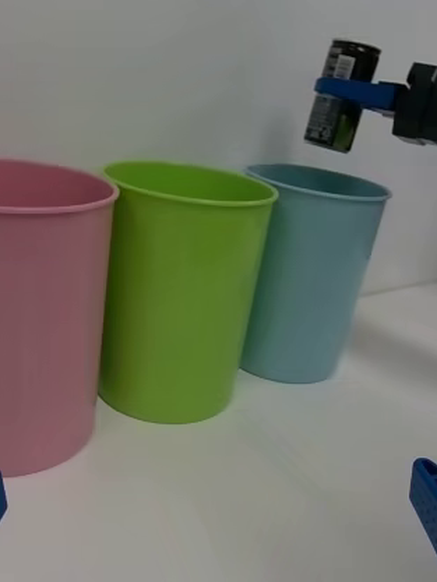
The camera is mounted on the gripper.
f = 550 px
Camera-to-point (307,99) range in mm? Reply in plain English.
Point (307,99) sits about 692mm away.
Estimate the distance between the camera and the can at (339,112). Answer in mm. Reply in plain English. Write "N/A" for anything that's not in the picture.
I'd estimate 506mm.
